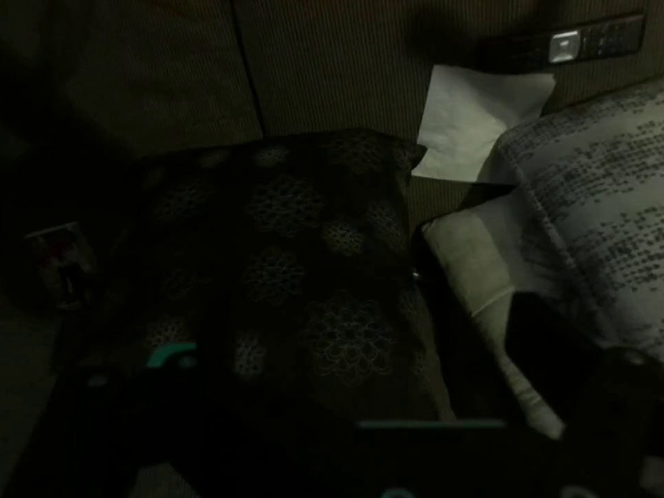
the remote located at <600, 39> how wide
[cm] 4.3 cm
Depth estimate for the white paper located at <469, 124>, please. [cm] 71.5 cm
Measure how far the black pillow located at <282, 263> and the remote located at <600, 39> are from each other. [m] 0.492 m
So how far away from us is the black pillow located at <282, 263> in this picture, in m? 0.567 m
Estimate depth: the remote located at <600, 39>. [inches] 25.1 in
